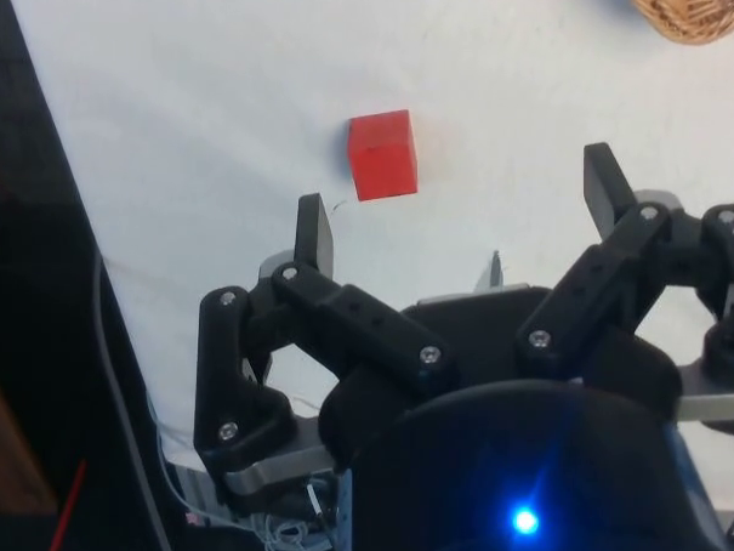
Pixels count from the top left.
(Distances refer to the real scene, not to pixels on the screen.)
How far are the spot at <441, 266> and the spot at <491, 191> from each other?
Answer: It's about 96mm.
When you look at this photo, can you tell me which of the two, the spot at <284, 164> or the spot at <152, 466>, is positioned farther away from the camera that took it?
Answer: The spot at <152, 466> is deeper.
depth from camera for the spot at <291, 27>
Answer: It's about 561mm away.
I want to know how far the spot at <199, 203> is from the camera.
Answer: Around 673mm.
depth check: the spot at <386, 179> vs the spot at <441, 266>, which is farther
Answer: The spot at <441, 266> is deeper.
Estimate the true distance between the spot at <199, 203> and the spot at <291, 27>.
Answer: About 190mm apart.
So how far away from us is the spot at <491, 191> in this picture?
Answer: Around 653mm.
